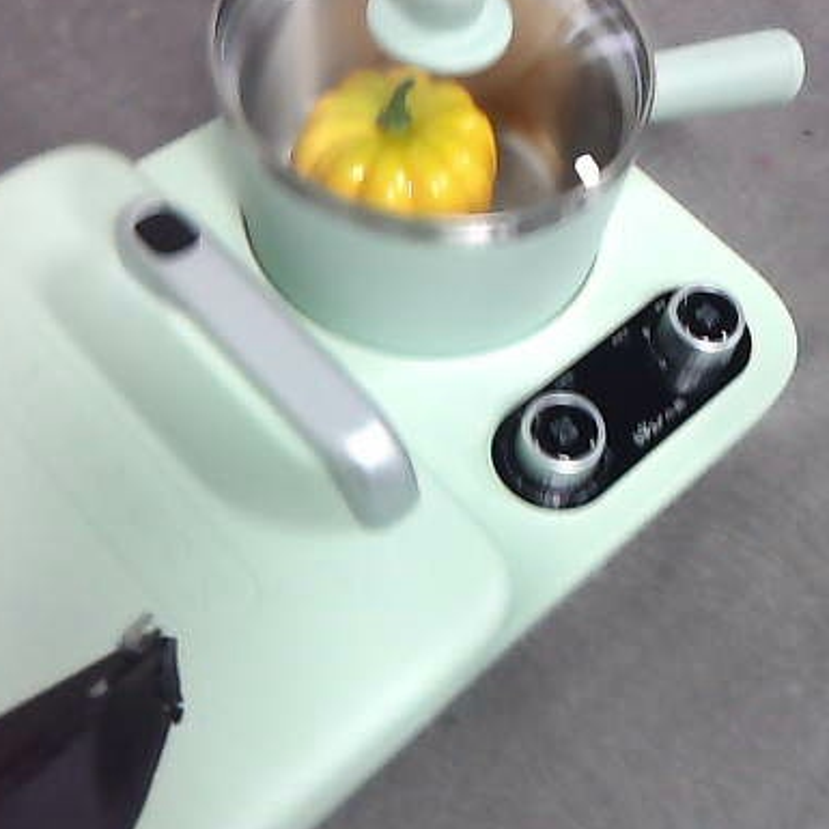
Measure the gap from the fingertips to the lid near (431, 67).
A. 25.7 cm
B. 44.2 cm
A
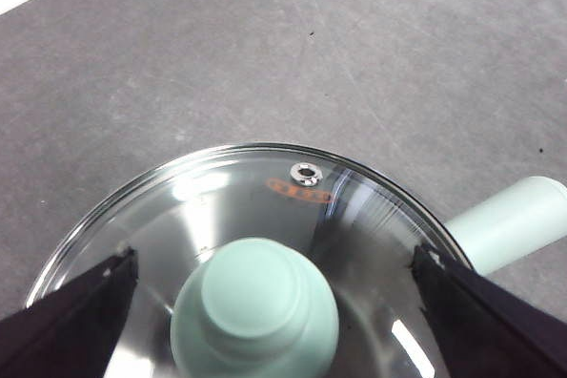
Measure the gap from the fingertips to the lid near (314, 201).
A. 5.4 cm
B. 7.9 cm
A
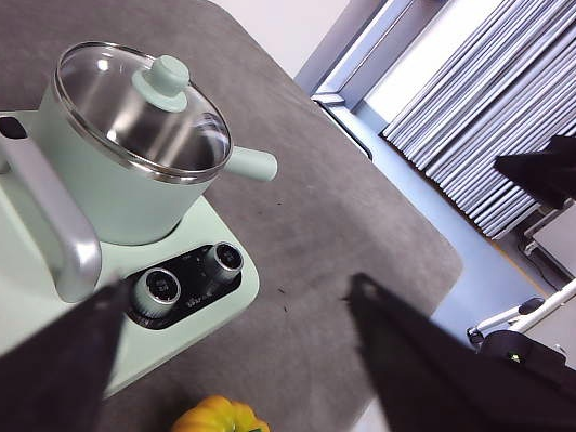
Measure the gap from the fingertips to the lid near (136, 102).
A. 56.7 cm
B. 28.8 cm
B
